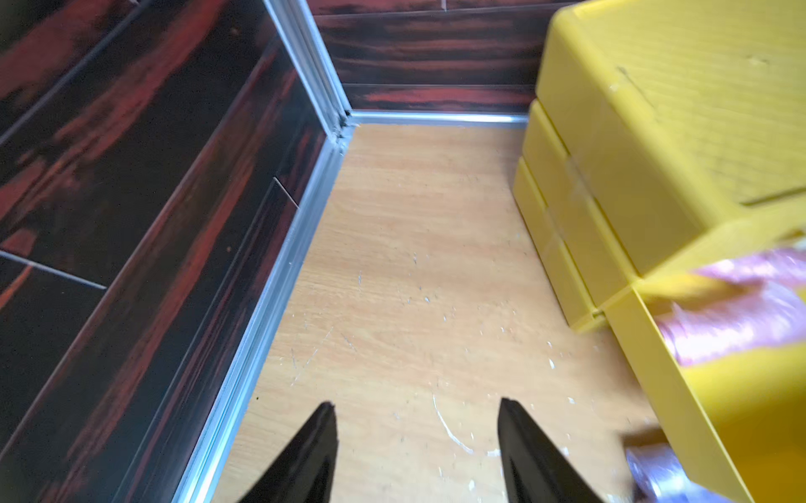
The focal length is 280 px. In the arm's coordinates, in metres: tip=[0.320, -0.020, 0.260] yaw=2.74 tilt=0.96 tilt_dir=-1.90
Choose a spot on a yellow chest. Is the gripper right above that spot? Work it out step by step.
Yellow chest: at (645, 143)
Spot straight below the gripper: (438, 414)
Offset right in the image: about 0.142 m
Offset up in the image: about 0.140 m
Image right, in the arm's axes = (cos(yaw), sin(yaw)) = (cos(2.74), sin(2.74)) = (-0.920, 0.391)
Image up, in the arm's axes = (-sin(yaw), cos(yaw)) = (-0.391, -0.920)
Move = offset right * image right + offset up * image up = 0.142 * (-0.920, 0.391) + 0.140 * (-0.391, -0.920) = (-0.185, -0.073) m
Target = tip + move = (0.320, -0.020) + (-0.185, -0.073) = (0.135, -0.093) m
Length of the move = sqrt((-0.185)^2 + (-0.073)^2) = 0.199 m
Lined up (within 0.02 m)? 0.199 >= 0.02, so no
